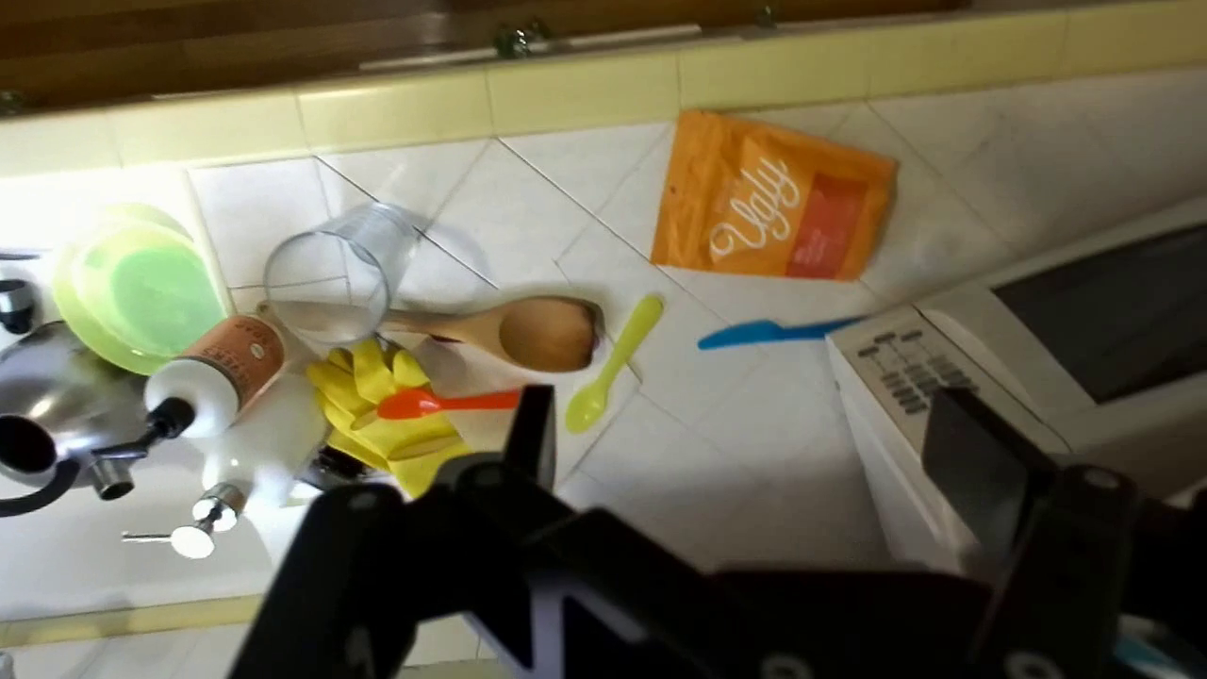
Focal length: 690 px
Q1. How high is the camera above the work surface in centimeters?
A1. 59.0 cm

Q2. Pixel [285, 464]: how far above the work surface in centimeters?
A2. 12.0 cm

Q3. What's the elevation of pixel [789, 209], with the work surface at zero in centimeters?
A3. 3.3 cm

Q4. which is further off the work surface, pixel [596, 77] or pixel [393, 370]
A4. Pixel [393, 370]

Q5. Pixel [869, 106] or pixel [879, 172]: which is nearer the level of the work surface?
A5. Pixel [869, 106]

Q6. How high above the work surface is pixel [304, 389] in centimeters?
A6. 3.4 cm

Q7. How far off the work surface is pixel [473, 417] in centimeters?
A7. 3.4 cm

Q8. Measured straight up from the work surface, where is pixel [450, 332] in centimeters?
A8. 2.0 cm

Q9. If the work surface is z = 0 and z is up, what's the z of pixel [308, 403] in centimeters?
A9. 4.5 cm

